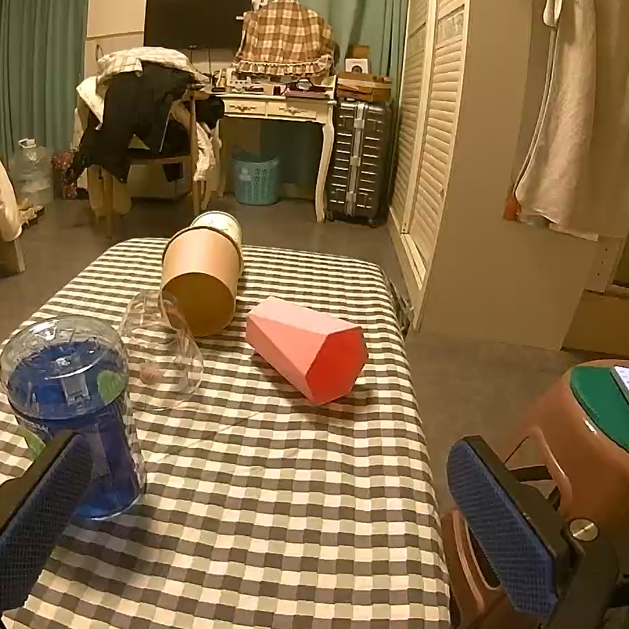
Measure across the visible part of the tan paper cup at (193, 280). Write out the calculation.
Actual size ≈ 7.1 cm
Opposite edges: (161, 277), (236, 286)
Size in pixels = sqrt((236 - 161)^2 + (286 - 277)^2) = 76 px
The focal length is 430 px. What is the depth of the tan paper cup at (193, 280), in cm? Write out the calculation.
Distance = focal length * actual size / size in pixels = 430 * 7.1 / 76 = 40.2 cm
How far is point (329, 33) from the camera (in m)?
2.264
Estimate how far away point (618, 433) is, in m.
0.363
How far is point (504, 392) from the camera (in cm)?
117.4
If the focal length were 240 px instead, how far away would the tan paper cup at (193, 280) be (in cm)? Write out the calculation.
Distance = focal length * actual size / size in pixels = 240 * 7.1 / 76 = 22.4 cm
